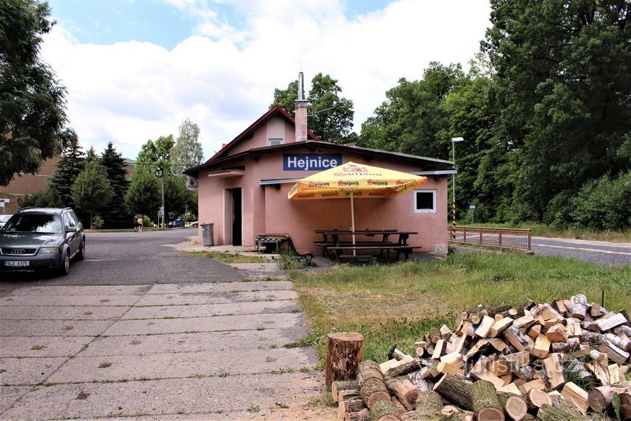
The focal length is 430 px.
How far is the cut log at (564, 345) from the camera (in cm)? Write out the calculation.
Edges: (552, 350), (579, 342)
Real span ≈ 26.8 cm
Span in the image = sqrt((579 - 552)^2 + (350 - 342)^2) = 28 px
Depth = focal length * real span / span in the image = 430 * 26.8 / 28 = 411.6 cm
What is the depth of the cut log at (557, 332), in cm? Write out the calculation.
Edges: (544, 334), (568, 334)
Real span ≈ 21.6 cm
Span in the image = 568 - 544 = 24 px
Depth = focal length * real span / span in the image = 430 * 21.6 / 24 = 387.0 cm
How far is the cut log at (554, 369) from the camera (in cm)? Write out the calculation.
Edges: (551, 353), (558, 389)
Real span ≈ 31.0 cm
Span in the image = sqrt((558 - 551)^2 + (389 - 353)^2) = 37 px
Depth = focal length * real span / span in the image = 430 * 31.0 / 37 = 360.3 cm
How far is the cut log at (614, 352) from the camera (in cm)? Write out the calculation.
Edges: (600, 345), (627, 361)
Real span ≈ 31.5 cm
Span in the image = sqrt((627 - 600)^2 + (361 - 345)^2) = 31 px
Depth = focal length * real span / span in the image = 430 * 31.5 / 31 = 436.9 cm
